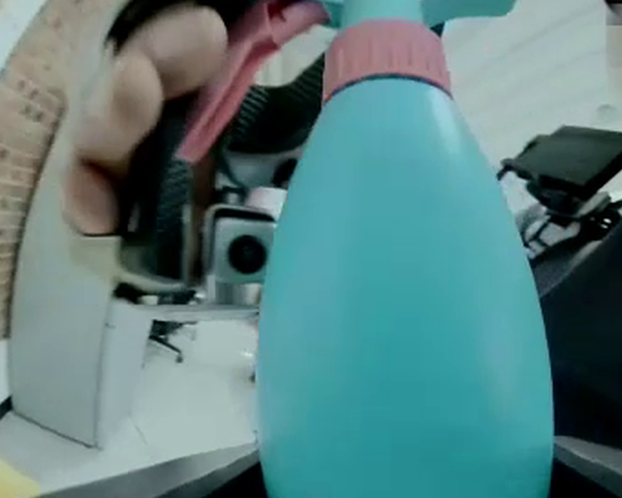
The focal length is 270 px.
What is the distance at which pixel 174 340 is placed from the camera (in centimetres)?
256.9

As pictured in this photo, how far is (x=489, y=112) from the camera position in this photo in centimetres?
186.7

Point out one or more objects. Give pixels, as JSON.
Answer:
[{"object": "pink collar", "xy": [387, 61]}]

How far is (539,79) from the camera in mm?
1322

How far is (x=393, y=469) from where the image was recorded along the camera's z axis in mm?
43

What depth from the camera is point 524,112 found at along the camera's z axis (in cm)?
161.2

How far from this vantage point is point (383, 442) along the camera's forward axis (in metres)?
0.045

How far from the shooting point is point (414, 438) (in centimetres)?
4.3
